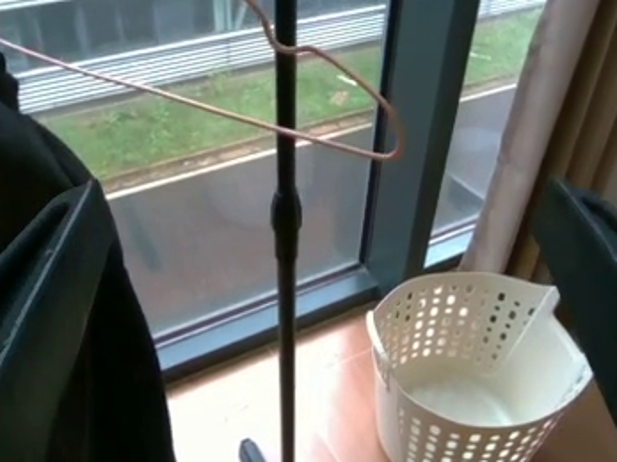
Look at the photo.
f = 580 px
- From this vantage point, how far off is pixel x=571, y=354?
- 1.22 metres
- If I'm looking through this camera, how far away is pixel x=287, y=345?
- 0.79 metres
- Is pixel x=173, y=11 nearer to the camera than pixel x=212, y=290, or the other way round?
- pixel x=173, y=11
- am i right that pixel x=57, y=39 is further from camera than pixel x=233, y=374
Yes or no?
- no
- what depth is pixel x=388, y=128 at
- 1.39 metres
